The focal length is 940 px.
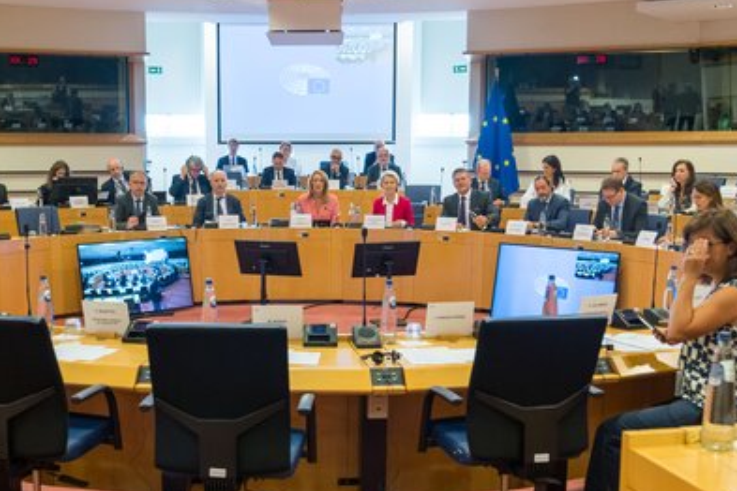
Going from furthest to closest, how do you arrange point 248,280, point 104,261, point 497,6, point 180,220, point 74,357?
point 497,6, point 180,220, point 248,280, point 104,261, point 74,357

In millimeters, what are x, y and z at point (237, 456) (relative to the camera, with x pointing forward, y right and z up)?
(3268, -465, -746)

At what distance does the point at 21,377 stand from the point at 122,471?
3.96 ft

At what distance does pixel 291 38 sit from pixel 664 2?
4.62m

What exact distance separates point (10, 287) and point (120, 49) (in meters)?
6.97

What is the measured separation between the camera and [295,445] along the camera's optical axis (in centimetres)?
353

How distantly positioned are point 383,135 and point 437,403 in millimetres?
11964

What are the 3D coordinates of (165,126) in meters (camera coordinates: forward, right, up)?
(15.55, -3.36, 1.97)

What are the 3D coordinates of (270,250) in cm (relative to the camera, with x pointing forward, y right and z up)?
(605, -63, -3)

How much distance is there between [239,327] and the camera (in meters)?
3.14

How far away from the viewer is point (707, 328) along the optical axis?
3.64m

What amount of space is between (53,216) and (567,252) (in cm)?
484

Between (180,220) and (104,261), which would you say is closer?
(104,261)

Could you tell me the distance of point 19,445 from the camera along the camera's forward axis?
3.42m

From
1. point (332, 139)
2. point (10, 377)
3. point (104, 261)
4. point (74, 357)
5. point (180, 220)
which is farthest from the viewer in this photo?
point (332, 139)

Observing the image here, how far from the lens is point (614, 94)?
1399 centimetres

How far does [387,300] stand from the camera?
4804mm

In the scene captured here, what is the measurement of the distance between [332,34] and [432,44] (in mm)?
4634

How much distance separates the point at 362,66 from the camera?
15.9 meters

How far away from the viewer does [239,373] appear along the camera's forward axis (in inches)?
126

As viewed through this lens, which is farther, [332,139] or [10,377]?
[332,139]

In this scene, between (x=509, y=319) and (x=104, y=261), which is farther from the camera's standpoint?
(x=104, y=261)

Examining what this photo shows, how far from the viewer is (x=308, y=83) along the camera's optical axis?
15.8m
